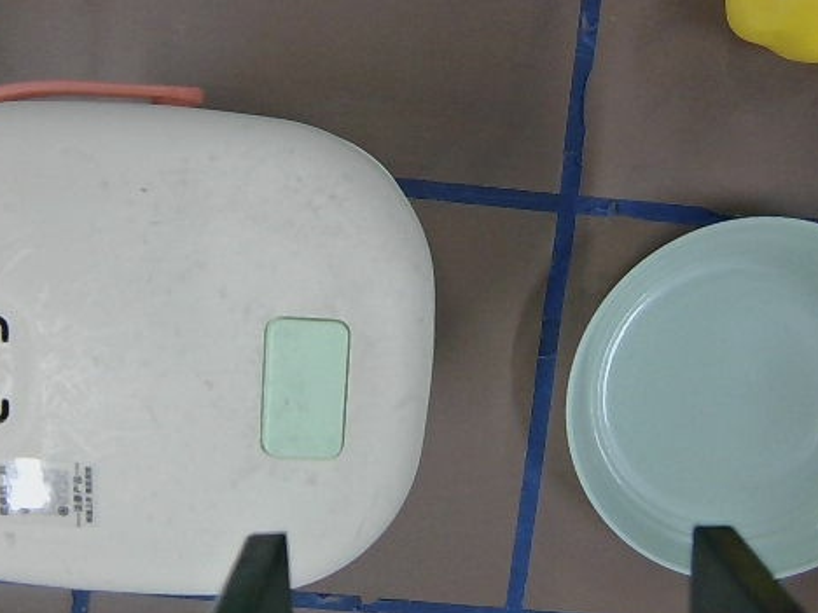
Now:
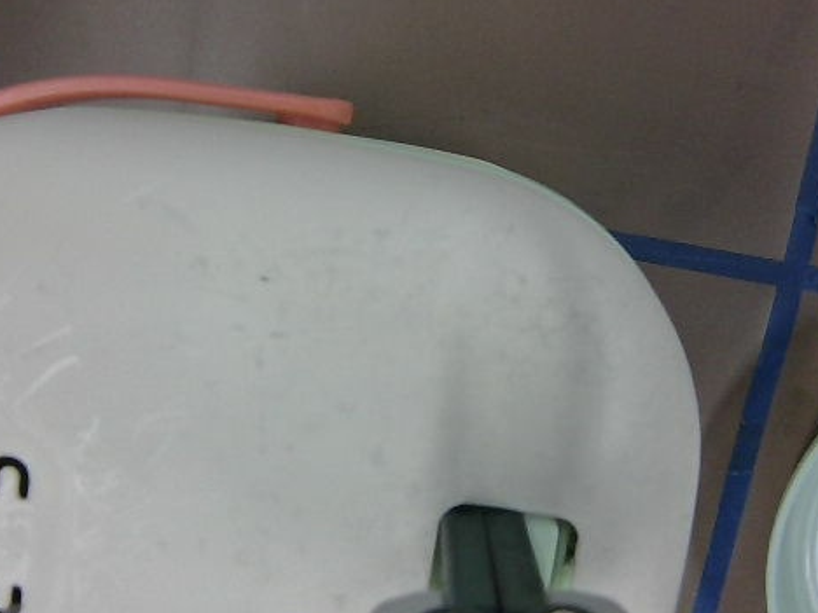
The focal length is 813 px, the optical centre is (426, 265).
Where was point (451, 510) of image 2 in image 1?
[271, 320]
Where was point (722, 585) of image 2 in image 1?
[543, 446]
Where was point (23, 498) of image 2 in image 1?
[5, 341]
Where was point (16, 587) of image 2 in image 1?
[5, 400]
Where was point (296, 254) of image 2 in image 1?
[162, 174]
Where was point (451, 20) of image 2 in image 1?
[294, 30]
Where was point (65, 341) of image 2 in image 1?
[25, 238]
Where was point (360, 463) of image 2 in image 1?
[213, 297]
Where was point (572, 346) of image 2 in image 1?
[333, 216]
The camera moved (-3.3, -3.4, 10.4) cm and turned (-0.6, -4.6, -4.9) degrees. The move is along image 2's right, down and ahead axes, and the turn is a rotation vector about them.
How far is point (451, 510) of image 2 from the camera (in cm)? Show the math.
Same point in image 1: (271, 320)
Lens distortion: small
Without the rotation = (271, 320) rotated by (0.6, 4.6, 4.9) degrees = (334, 300)
Disparity in y = 300 - 510 = -210 px
Pixels from centre = 300 - 265 = 35 px
Depth = (focal length * move down - pixels from centre * move ahead) / disparity = (813 * (-3.4) - 35 * 10.4) / (-210) = (-2764.2 - 364) / (-210) = -3128.2 / (-210) = 14.9 cm
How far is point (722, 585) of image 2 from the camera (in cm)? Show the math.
Same point in image 1: (543, 446)
Lens distortion: small
Without the rotation = (543, 446) rotated by (0.6, 4.6, 4.9) degrees = (594, 452)
Disparity in y = 452 - 585 = -133 px
Pixels from centre = 452 - 265 = 187 px
Depth = (focal length * move down - pixels from centre * move ahead) / disparity = (813 * (-3.4) - 187 * 10.4) / (-133) = (-2764.2 - 1944.8) / (-133) = -4709 / (-133) = 35.4 cm
